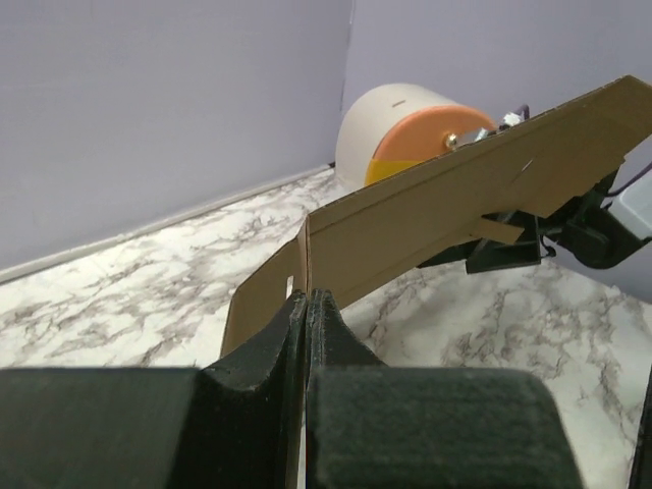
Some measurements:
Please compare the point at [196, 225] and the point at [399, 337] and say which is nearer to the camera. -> point at [399, 337]
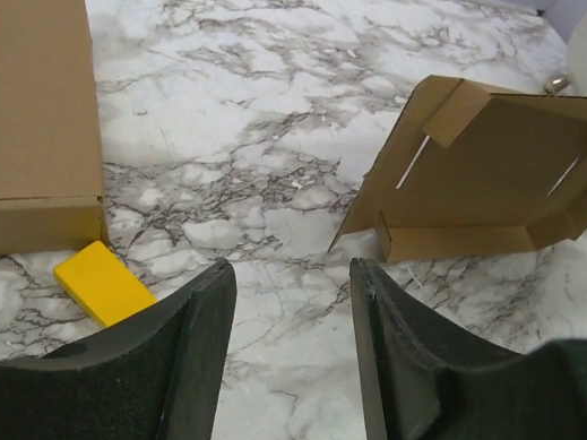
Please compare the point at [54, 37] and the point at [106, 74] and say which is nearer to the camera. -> point at [54, 37]
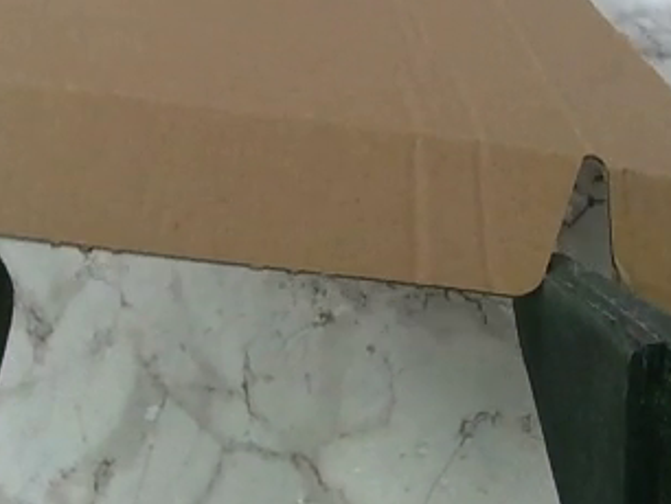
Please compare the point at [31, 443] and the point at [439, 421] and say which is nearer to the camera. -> point at [439, 421]
